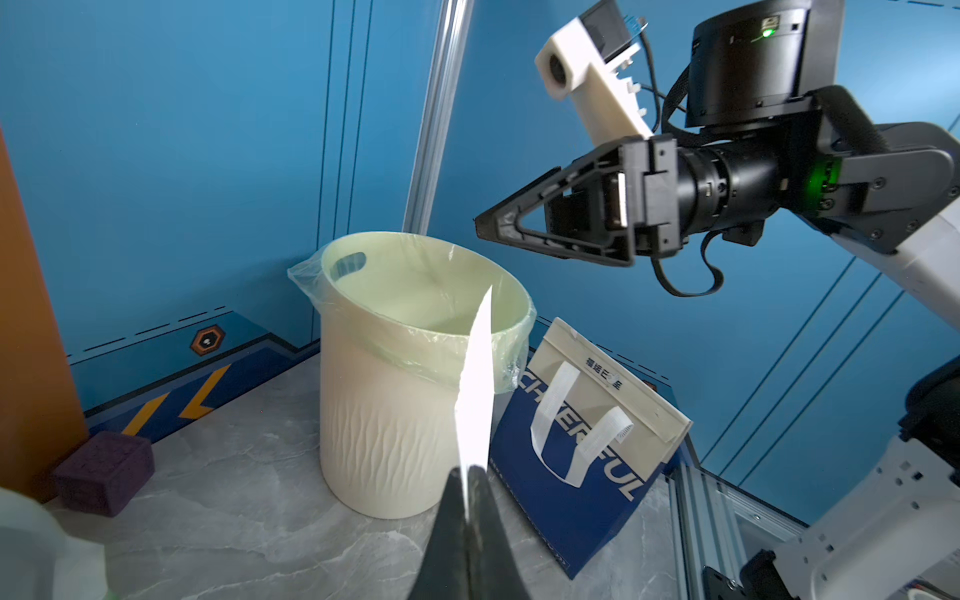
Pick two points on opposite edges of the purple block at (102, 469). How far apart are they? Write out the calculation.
Real size ≈ 7.7 cm
Edge pixels: (80, 447), (131, 498)
Size in pixels = √((131 − 80)² + (498 − 447)²) = 72 px
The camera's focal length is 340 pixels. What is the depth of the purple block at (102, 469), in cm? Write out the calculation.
Depth = focal length × real size / size in pixels = 340 × 7.7 / 72 = 36.4 cm
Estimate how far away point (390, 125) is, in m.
0.654
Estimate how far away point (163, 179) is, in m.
0.375
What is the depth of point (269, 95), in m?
0.440
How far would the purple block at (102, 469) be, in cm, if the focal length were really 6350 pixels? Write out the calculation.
Depth = focal length × real size / size in pixels = 6350 × 7.7 / 72 = 679.1 cm
